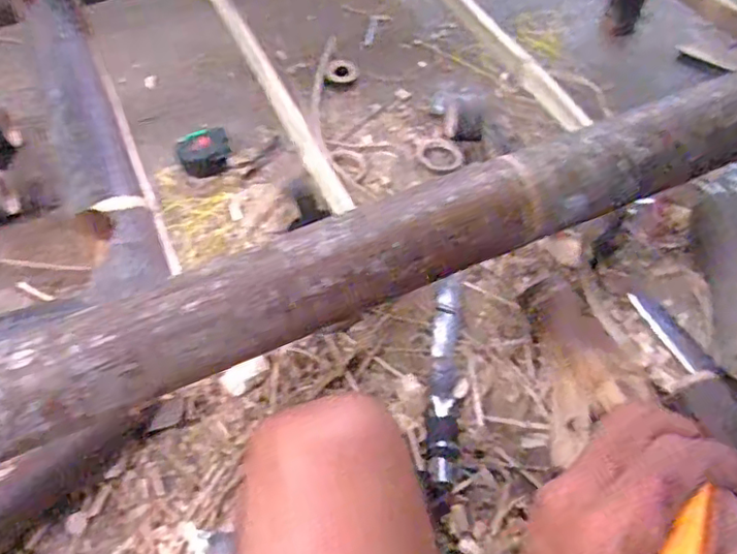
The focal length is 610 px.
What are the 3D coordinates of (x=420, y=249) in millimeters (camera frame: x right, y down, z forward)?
(39, -20, 458)

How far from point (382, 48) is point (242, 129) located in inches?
13.05

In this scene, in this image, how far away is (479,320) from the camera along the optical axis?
813mm

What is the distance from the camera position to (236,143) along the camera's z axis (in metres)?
1.00

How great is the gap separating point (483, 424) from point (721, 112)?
0.69 m

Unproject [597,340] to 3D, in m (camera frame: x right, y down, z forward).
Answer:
(0.267, 0.074, 0.718)

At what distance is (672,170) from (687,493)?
1.07 m

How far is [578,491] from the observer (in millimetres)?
268

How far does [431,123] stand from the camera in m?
1.04

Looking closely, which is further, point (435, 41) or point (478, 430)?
point (435, 41)

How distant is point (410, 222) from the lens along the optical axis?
45.5 centimetres

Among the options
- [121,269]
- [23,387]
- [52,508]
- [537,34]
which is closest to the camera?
[23,387]

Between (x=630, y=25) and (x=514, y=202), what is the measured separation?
0.89m

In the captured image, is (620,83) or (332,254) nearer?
(332,254)

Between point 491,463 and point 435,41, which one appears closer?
point 491,463

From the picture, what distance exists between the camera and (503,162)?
1.572 feet

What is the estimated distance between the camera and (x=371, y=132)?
102.7cm

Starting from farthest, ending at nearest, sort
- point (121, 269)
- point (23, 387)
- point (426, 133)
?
point (426, 133), point (121, 269), point (23, 387)

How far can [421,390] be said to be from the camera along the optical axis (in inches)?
29.91

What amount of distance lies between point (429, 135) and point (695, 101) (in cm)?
46.2

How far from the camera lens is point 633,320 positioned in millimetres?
815

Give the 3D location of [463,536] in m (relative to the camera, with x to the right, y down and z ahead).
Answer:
(0.102, 0.278, 0.658)

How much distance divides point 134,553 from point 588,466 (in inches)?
22.71
